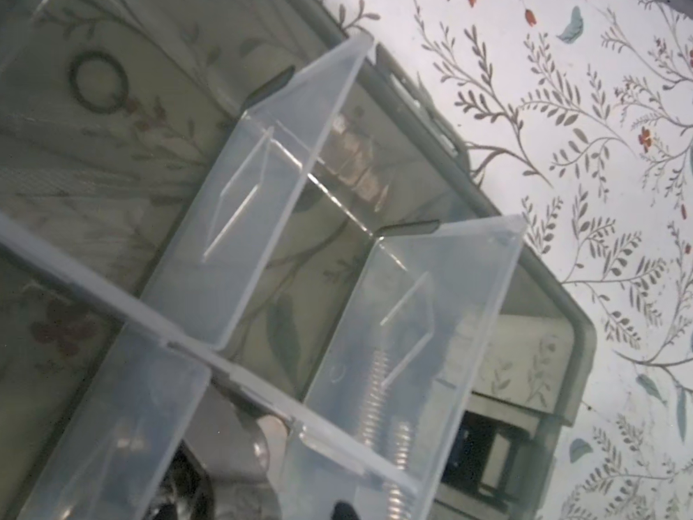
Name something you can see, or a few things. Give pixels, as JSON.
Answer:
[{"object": "black ring", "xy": [98, 79]}]

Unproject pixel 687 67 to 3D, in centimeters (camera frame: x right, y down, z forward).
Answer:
(21.9, -12.0, 36.6)

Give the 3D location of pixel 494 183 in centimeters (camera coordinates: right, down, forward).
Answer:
(6.4, -3.2, 23.2)

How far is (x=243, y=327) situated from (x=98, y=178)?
0.059m

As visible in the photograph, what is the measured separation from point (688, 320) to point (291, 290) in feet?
1.052

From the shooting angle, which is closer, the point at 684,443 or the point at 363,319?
the point at 363,319

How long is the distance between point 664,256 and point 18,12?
1.208ft

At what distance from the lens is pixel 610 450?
0.977 ft

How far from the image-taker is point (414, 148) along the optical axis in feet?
0.431

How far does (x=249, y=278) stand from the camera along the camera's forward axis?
8.4 cm

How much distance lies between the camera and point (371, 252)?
0.574 ft

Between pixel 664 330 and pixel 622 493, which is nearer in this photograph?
pixel 622 493

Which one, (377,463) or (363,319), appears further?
(363,319)

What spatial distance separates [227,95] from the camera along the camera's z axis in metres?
0.139

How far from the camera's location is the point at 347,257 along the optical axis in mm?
172

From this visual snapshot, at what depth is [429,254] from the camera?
15.4cm

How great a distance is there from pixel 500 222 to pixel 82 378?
121mm

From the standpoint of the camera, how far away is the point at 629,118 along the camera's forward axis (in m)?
0.314
